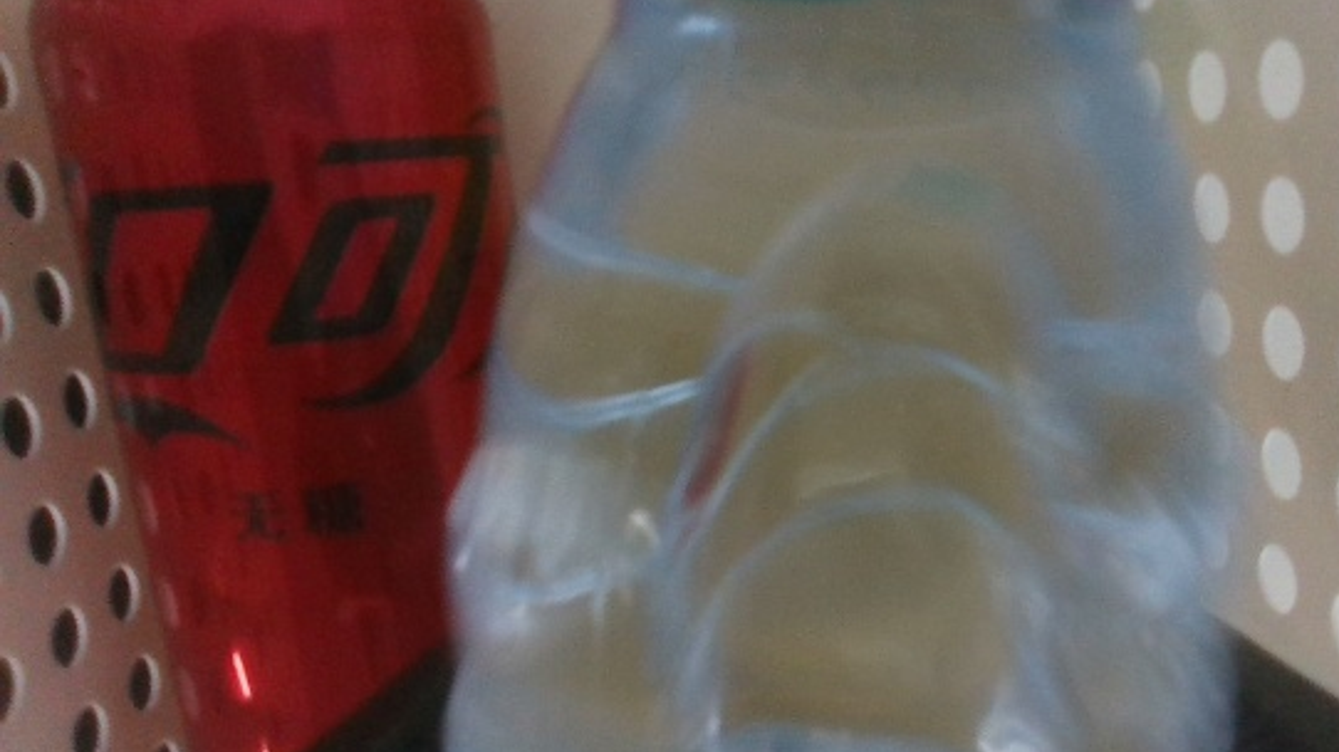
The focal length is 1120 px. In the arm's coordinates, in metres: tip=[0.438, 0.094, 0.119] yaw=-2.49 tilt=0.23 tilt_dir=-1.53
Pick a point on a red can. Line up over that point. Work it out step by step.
Red can: at (261, 347)
Where the gripper would land: (782, 589)
Gap right in the image ≈ -0.073 m
Gap up in the image ≈ 0.035 m
Image right, in the arm's axes = (cos(yaw), sin(yaw)) = (cos(-2.49), sin(-2.49)) = (-0.795, -0.606)
Image up, in the arm's axes = (-sin(yaw), cos(yaw)) = (0.606, -0.795)
Move = gap right · image right + gap up · image up = -0.073 · (-0.795, -0.606) + 0.035 · (0.606, -0.795) = (0.079, 0.016) m
Target = tip + move = (0.438, 0.094) + (0.079, 0.016) = (0.517, 0.110) m
Length of the move = √(0.079² + 0.016²) = 0.081 m
Lined up to begin with (within 0.02 m)? 0.081 ≥ 0.02, so no
